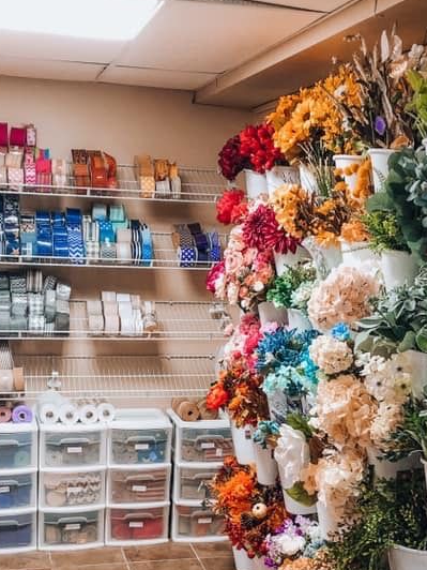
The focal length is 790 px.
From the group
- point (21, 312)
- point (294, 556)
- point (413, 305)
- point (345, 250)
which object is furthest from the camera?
point (21, 312)

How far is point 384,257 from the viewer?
2.21m

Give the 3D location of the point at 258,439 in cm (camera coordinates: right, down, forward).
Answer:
(18, 61, 306)

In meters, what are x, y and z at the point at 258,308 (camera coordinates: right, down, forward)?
(0.19, 0.10, 3.33)

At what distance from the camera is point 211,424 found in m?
4.25

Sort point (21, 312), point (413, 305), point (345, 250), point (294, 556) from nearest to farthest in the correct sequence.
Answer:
point (413, 305) < point (345, 250) < point (294, 556) < point (21, 312)

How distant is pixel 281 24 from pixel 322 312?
1090 mm

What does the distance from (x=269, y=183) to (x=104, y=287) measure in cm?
161

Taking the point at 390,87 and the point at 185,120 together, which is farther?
the point at 185,120

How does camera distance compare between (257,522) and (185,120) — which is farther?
(185,120)

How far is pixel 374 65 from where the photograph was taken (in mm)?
2280

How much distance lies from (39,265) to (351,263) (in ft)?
7.41

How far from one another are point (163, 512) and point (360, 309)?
7.74 feet

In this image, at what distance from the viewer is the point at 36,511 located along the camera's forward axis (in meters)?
4.06

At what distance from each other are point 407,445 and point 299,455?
629mm

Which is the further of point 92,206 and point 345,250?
point 92,206

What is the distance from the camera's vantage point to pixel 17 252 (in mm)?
4100

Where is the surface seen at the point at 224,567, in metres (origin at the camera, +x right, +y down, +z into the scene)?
(0.06, 1.47, 3.98)

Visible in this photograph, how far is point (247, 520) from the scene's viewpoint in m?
3.28

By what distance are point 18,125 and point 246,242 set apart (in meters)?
1.79

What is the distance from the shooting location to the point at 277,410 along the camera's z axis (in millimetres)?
2869

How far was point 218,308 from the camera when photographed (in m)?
4.37

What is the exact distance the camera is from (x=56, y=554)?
4046 millimetres
